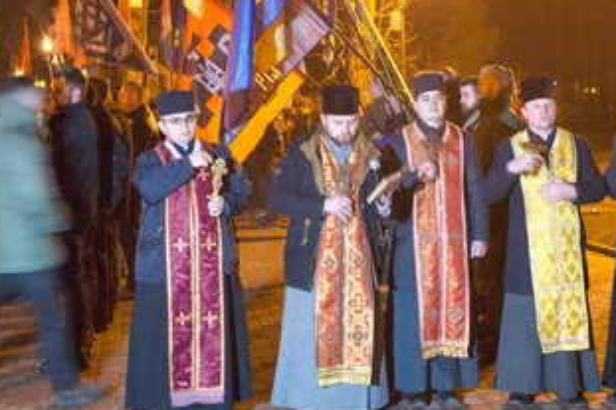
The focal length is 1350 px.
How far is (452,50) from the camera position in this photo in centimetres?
5138

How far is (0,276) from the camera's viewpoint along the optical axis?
26.5 ft

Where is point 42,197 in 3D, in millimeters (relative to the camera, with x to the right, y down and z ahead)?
(-1589, -49, 8115)

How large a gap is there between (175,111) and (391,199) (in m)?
1.37

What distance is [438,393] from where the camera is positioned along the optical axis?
8437 millimetres

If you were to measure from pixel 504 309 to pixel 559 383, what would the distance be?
567 millimetres

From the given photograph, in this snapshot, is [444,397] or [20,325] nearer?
[444,397]

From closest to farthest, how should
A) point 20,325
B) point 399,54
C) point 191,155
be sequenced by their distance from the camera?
point 191,155, point 20,325, point 399,54

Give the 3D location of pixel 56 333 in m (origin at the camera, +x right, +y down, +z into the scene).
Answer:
(-1.52, 0.78, 8.24)

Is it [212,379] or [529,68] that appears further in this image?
[529,68]

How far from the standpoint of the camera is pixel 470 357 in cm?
837

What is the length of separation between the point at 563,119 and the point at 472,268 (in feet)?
195

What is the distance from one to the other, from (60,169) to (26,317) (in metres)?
2.50

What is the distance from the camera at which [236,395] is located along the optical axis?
7.85m

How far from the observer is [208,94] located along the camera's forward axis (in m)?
11.5

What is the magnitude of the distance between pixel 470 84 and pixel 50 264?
3.71 m

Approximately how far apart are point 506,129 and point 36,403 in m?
3.84

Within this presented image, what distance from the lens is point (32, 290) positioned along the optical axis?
818cm

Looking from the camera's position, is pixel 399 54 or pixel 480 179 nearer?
pixel 480 179

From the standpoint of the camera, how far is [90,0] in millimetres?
14034

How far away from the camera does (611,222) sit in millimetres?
20165

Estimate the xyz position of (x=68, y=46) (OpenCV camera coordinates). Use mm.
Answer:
(-4865, -3218, 27332)

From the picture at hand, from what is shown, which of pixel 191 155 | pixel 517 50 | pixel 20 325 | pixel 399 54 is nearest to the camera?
pixel 191 155
